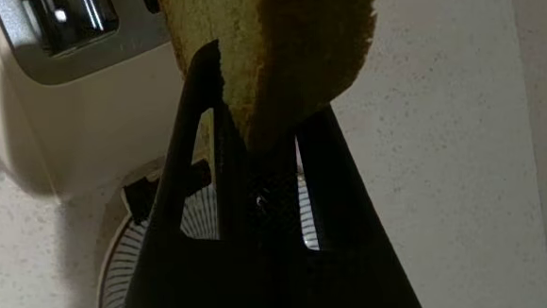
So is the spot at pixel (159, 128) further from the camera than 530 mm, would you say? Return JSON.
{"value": false}
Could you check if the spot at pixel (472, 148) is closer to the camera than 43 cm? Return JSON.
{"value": false}
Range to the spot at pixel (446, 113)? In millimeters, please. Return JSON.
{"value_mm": 527}
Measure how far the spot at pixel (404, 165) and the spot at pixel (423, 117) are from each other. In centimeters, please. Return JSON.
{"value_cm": 4.3}
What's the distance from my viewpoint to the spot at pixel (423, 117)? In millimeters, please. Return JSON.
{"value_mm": 516}
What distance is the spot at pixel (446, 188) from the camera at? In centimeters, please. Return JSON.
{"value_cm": 53.7}
